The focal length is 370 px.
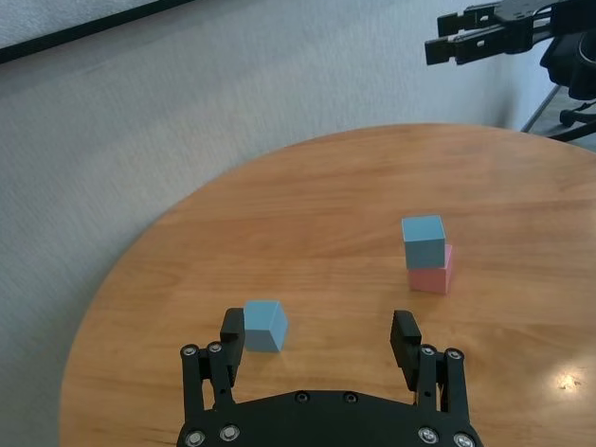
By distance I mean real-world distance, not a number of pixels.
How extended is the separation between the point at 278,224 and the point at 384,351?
214 millimetres

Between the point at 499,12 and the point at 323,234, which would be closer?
the point at 499,12

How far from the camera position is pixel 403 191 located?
444 mm

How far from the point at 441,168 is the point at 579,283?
0.700ft

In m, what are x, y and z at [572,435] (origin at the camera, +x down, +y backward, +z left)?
(0.121, -0.212, -0.158)

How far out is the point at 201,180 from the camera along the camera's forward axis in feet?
1.906

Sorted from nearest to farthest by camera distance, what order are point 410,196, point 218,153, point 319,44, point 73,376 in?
point 73,376 < point 410,196 < point 218,153 < point 319,44

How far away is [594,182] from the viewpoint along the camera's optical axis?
0.377 meters

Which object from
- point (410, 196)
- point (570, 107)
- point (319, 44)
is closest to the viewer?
point (410, 196)

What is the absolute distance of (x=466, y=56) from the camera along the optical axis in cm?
30.0

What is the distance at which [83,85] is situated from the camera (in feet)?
1.411

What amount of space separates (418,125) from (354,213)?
22.9 cm

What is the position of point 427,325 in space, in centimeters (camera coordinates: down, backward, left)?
(8.0, -29.1, -10.2)

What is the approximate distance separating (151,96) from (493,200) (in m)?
0.438

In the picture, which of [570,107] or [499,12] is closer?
[499,12]

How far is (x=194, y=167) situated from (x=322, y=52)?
13.50 inches

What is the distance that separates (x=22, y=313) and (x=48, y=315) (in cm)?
2.9

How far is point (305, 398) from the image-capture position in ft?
0.361

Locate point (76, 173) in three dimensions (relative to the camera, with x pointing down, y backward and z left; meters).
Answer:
(-0.060, -0.447, 0.270)

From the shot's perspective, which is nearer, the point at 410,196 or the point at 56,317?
the point at 410,196

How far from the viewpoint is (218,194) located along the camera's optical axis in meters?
0.549

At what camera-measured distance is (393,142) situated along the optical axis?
545mm

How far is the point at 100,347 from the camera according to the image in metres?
0.356
